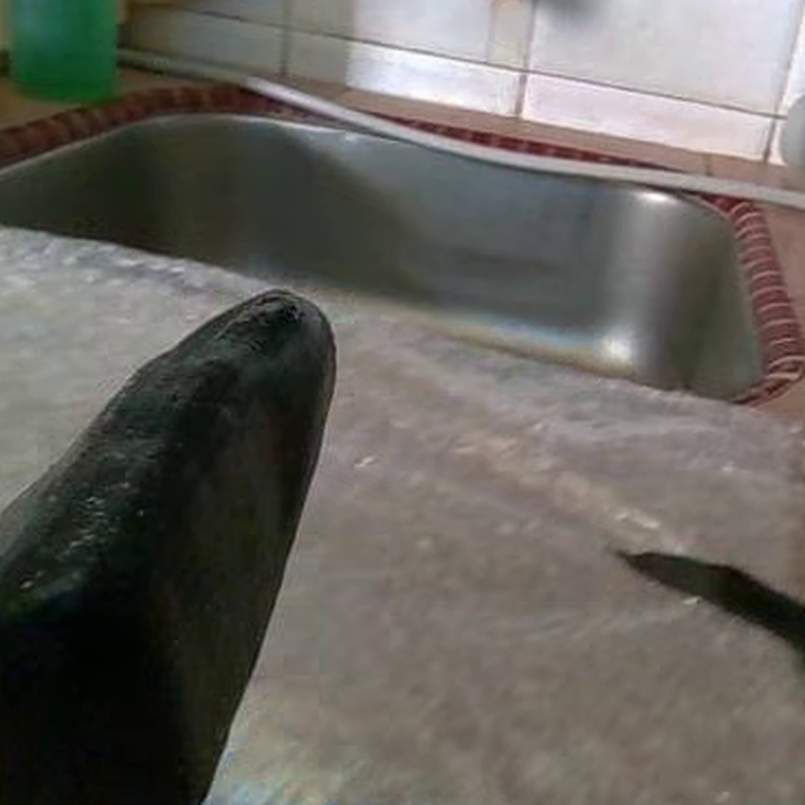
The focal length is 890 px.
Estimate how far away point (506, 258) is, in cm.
64.3
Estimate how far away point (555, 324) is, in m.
0.653
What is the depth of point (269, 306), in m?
0.096
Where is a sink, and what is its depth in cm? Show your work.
Pixel: (377, 236)
Edges: (341, 289), (378, 140)
Span in the image = √((378 - 341)² + (289 - 140)²) = 154 px
Physical span ≈ 11.9 cm
Distance from the camera = focal length × physical span / span in the image = 890 × 11.9 / 154 = 68.8 cm
